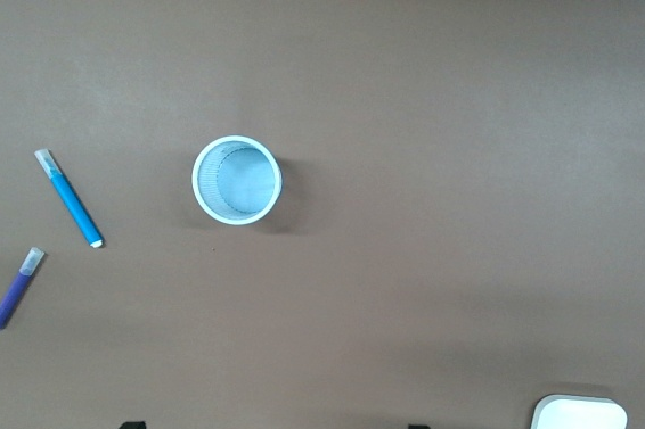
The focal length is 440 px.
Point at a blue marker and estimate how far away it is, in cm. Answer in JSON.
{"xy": [43, 156], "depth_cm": 54.0}
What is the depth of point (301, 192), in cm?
54.8
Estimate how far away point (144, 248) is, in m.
0.568
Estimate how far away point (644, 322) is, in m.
0.573
